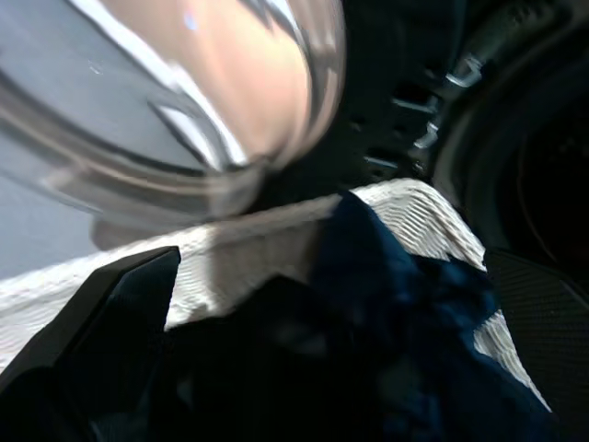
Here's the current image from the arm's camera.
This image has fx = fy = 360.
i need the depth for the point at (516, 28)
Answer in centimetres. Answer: Around 21.3 centimetres.
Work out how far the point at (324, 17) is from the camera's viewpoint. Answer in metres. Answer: It's about 0.186 metres away.
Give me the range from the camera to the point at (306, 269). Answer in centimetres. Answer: Looks like 29.8 centimetres.
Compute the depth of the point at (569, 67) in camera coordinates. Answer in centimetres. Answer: It's roughly 21.3 centimetres from the lens.
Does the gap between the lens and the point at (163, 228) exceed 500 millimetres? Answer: no
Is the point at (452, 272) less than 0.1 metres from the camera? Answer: no
